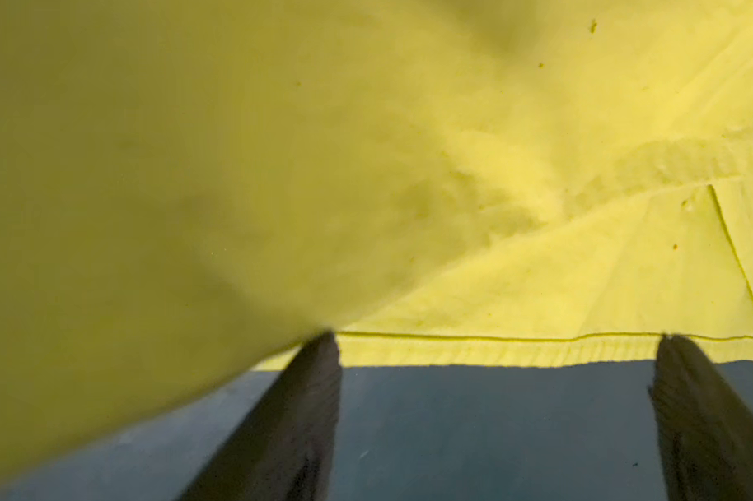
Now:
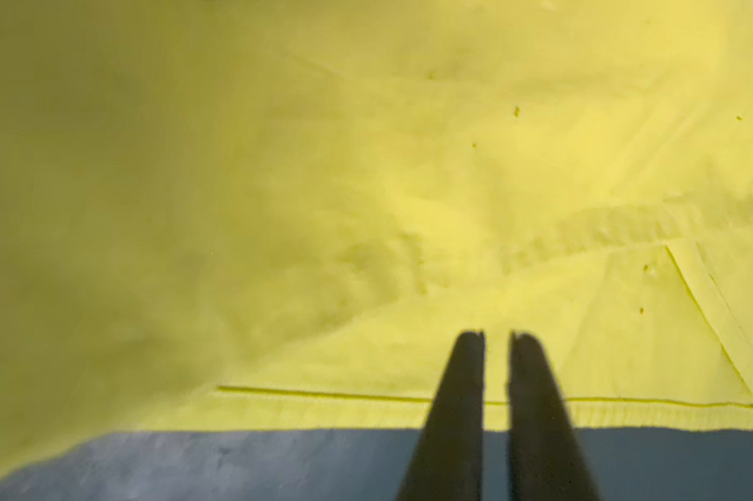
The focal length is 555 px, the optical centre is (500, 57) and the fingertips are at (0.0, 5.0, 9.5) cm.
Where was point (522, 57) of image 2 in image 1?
out of view
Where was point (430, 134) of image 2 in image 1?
[490, 51]
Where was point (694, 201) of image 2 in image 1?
out of view
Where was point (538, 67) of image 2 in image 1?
out of view
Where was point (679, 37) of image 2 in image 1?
out of view
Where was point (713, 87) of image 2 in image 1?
out of view
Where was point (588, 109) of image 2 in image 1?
[670, 27]
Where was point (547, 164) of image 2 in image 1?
[615, 92]
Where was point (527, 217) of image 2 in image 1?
[589, 153]
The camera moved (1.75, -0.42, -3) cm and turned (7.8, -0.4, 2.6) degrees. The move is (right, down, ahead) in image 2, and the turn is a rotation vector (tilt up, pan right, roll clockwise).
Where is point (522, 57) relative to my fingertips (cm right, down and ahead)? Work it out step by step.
Match in image 1: out of view, so can't triangulate
Depth ≈ 17.1 cm
Right of the camera = (x - centre x) · depth / focal length = (522 - 500) · 17.1 / 555 = 0.7 cm
Down from the camera = (y - centre y) · depth / focal length = (57 - 57) · 17.1 / 555 = 0.0 cm
From the fingertips = (right, down, depth) - fingertips = (0.7, 0.0, 17.1) - (0.0, 5.0, 9.5) = (0.7, -5.0, 7.6) cm
Would the fingertips close on that exact spot? no
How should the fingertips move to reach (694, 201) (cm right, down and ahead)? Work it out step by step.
Match in image 1: out of view, so can't triangulate
Depth ≈ 23.4 cm
Right of the camera ≈ 8.2 cm
Down from the camera ≈ 5.7 cm
From the fingertips = (right, down, depth) - fingertips = (8.2, 5.7, 23.4) - (0.0, 5.0, 9.5) = (8.2, 0.7, 13.9) cm
Would the fingertips close on that exact spot? no
